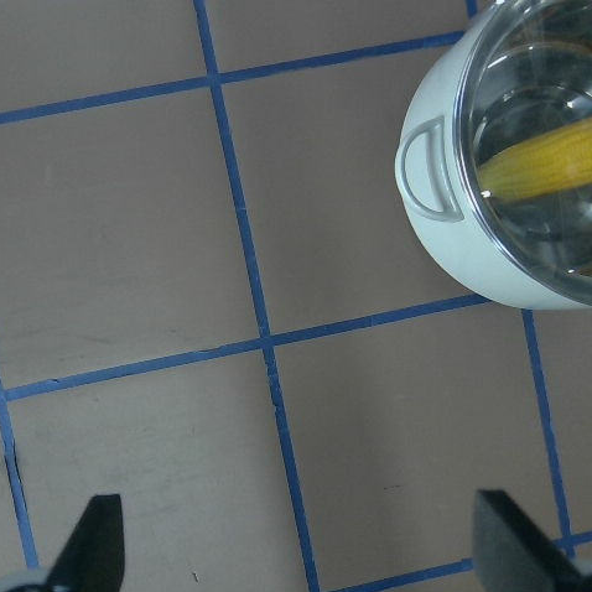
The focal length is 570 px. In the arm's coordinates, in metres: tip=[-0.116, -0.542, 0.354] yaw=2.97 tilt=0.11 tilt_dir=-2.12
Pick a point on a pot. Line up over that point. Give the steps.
Pot: pixel (431, 249)
Going straight down, the gripper lands at: (247, 363)
Offset right in the picture: about 0.155 m
Offset up in the picture: about 0.097 m
Picture right, in the arm's axes = (cos(yaw), sin(yaw)) = (cos(2.97), sin(2.97)) = (-0.985, 0.171)
Picture up, in the arm's axes = (-sin(yaw), cos(yaw)) = (-0.171, -0.985)
Move = offset right * picture right + offset up * picture up = 0.155 * (-0.985, 0.171) + 0.097 * (-0.171, -0.985) = (-0.169, -0.069) m
New position = tip + move = (-0.116, -0.542) + (-0.169, -0.069) = (-0.285, -0.611) m
Distance to move = sqrt((-0.169)^2 + (-0.069)^2) = 0.183 m
Lined up to begin with (within 0.02 m)? 0.183 >= 0.02, so no
